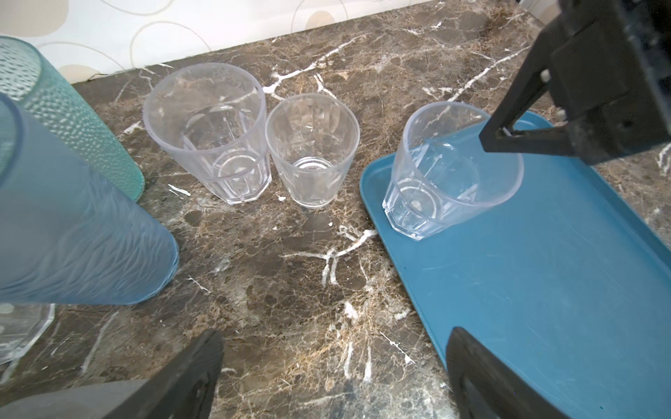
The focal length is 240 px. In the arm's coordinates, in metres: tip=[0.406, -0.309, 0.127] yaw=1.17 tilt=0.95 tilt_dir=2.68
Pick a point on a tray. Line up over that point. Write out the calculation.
Tray: at (550, 274)
Going straight down, the gripper lands at: (322, 340)
Gap right in the image ≈ 0.218 m
Gap up in the image ≈ 0.051 m
Image right, in the arm's axes = (cos(yaw), sin(yaw)) = (cos(1.17), sin(1.17)) = (0.390, 0.921)
Image up, in the arm's axes = (-sin(yaw), cos(yaw)) = (-0.921, 0.390)
Move = gap right · image right + gap up · image up = 0.218 · (0.390, 0.921) + 0.051 · (-0.921, 0.390) = (0.038, 0.221) m
Goal = tip + move = (0.406, -0.309) + (0.038, 0.221) = (0.444, -0.088) m
Distance to move = √(0.038² + 0.221²) = 0.224 m
Already lined up (within 0.02 m)? 0.224 ≥ 0.02, so no
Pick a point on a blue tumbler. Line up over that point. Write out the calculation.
Blue tumbler: at (87, 250)
Going straight down, the gripper lands at: (322, 340)
Gap right in the image ≈ -0.127 m
Gap up in the image ≈ 0.038 m
Image right, in the arm's axes = (cos(yaw), sin(yaw)) = (cos(1.17), sin(1.17)) = (0.390, 0.921)
Image up, in the arm's axes = (-sin(yaw), cos(yaw)) = (-0.921, 0.390)
Move = gap right · image right + gap up · image up = -0.127 · (0.390, 0.921) + 0.038 · (-0.921, 0.390) = (-0.085, -0.102) m
Goal = tip + move = (0.406, -0.309) + (-0.085, -0.102) = (0.321, -0.411) m
Distance to move = √((-0.085)² + (-0.102)²) = 0.133 m
Already lined up (within 0.02 m)? 0.133 ≥ 0.02, so no
